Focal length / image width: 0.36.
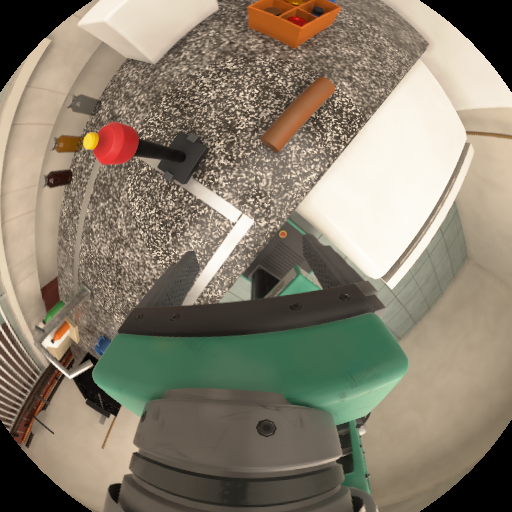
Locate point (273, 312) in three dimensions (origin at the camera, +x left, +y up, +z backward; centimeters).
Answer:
(-0.7, -2.1, -6.6)

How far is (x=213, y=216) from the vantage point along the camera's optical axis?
46.1cm

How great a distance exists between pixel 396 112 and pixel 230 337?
0.775 metres

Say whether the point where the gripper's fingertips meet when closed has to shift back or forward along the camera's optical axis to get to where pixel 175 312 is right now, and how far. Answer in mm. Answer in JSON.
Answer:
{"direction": "back", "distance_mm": 112}

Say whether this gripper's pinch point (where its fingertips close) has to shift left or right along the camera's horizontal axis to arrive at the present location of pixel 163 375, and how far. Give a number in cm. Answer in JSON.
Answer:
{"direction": "left", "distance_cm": 2.1}

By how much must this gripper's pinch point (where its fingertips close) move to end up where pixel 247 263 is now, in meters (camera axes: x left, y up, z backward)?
(0.017, -0.024, -0.330)

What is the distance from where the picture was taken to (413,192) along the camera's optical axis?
18.40 inches

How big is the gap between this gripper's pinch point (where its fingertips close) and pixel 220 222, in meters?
0.307

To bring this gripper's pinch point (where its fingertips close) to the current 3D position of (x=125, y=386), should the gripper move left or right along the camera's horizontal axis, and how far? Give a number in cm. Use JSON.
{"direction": "left", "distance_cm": 3.5}

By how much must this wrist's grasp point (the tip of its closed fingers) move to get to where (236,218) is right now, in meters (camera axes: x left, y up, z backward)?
(0.043, 0.094, -0.278)

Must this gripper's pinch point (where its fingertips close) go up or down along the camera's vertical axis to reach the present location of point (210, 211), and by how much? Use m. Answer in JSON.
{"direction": "up", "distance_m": 0.112}

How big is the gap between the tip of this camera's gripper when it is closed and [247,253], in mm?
318

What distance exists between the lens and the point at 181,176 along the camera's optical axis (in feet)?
1.276

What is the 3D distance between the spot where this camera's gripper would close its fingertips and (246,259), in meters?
0.326

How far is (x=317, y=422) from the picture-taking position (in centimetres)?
2.8

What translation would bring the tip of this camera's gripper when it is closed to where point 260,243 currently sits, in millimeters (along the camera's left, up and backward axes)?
(-19, 30, -306)

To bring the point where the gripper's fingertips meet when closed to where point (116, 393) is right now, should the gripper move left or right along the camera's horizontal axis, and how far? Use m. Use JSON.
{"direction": "left", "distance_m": 0.041}

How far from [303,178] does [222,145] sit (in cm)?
21.8

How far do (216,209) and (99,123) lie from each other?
1.715 ft

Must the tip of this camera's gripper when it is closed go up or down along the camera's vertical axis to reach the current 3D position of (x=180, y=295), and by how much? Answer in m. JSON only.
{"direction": "down", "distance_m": 0.035}
